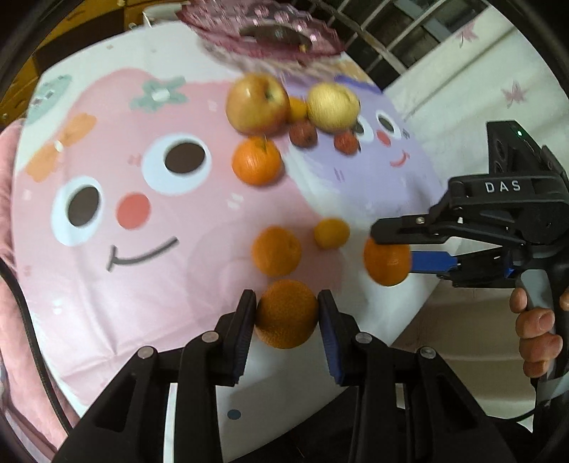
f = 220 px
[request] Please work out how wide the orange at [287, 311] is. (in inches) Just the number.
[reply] 1.2
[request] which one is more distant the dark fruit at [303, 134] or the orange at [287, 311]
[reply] dark fruit
